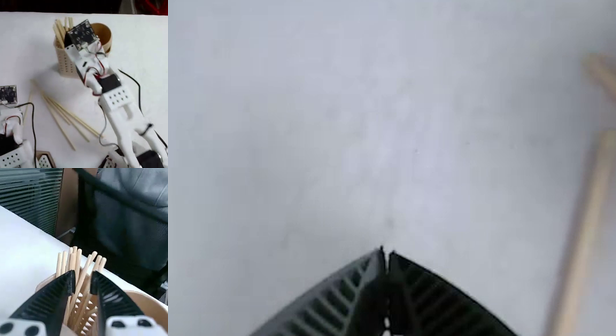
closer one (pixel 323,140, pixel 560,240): pixel 560,240
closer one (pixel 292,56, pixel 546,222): pixel 546,222
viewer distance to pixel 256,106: 20.1 cm
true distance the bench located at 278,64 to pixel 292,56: 0.6 cm
